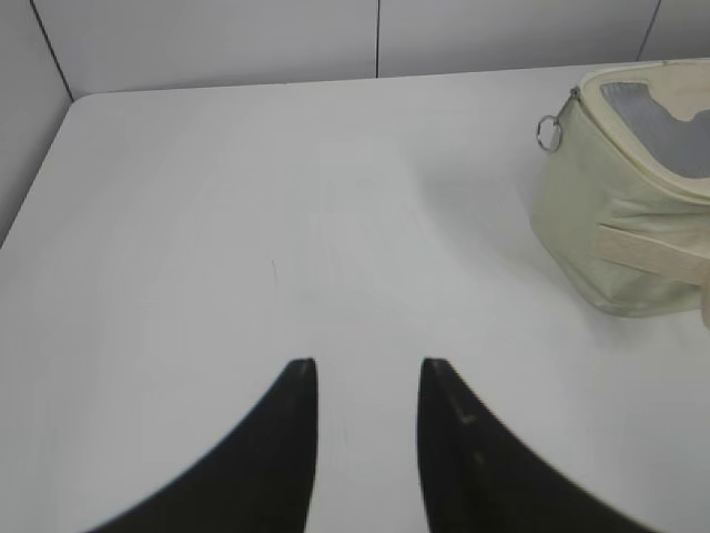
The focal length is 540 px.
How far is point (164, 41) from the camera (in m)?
0.704
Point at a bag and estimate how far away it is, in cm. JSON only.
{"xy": [621, 210], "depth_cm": 39.1}
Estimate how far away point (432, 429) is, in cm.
10.0
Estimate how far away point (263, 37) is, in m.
0.713
